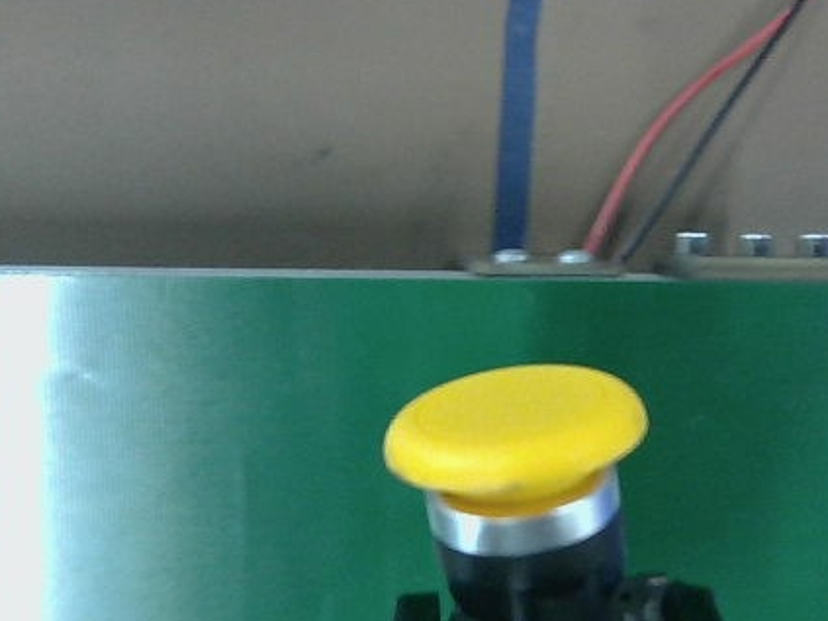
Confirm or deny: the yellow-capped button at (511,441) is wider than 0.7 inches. yep
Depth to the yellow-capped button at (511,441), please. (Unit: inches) 6
